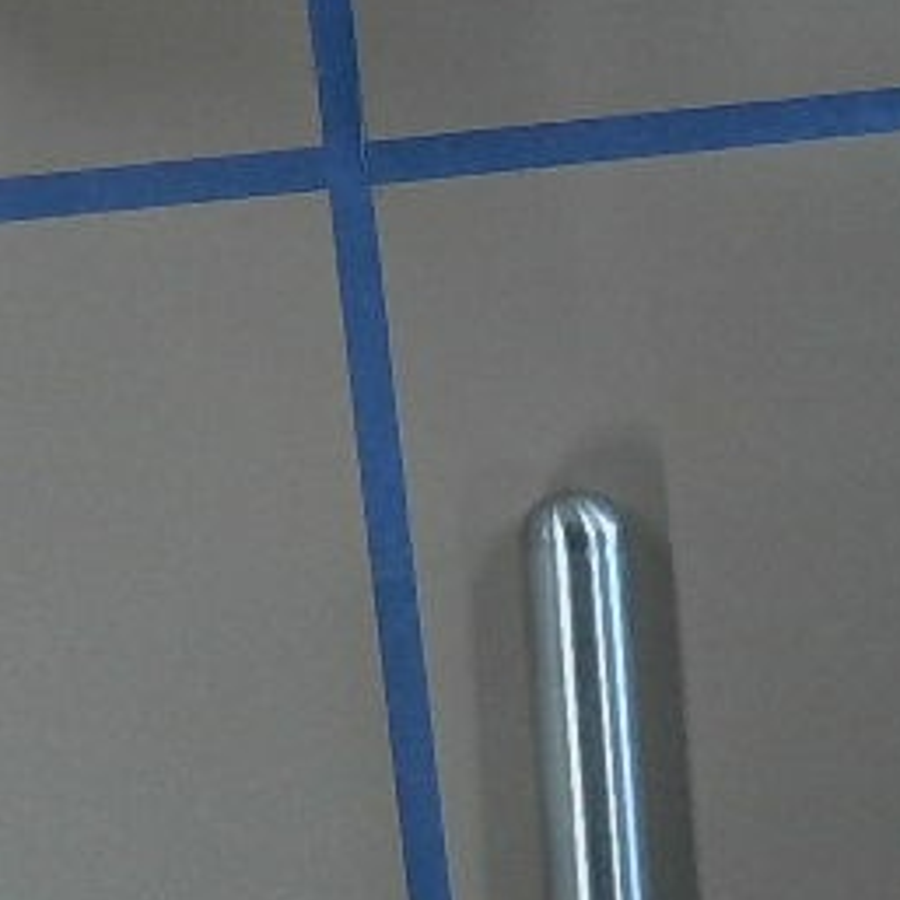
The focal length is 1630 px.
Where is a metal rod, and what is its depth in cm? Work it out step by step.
Pixel: (576, 541)
Edges: (550, 873), (644, 866)
Apparent size = √((644 − 550)² + (873 − 866)²) = 94 px
Physical size ≈ 2.1 cm
Depth = focal length × physical size ÷ apparent size = 1630 × 2.1 ÷ 94 = 36.4 cm
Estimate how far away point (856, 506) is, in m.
0.37
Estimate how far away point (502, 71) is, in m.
0.36
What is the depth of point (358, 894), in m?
0.38
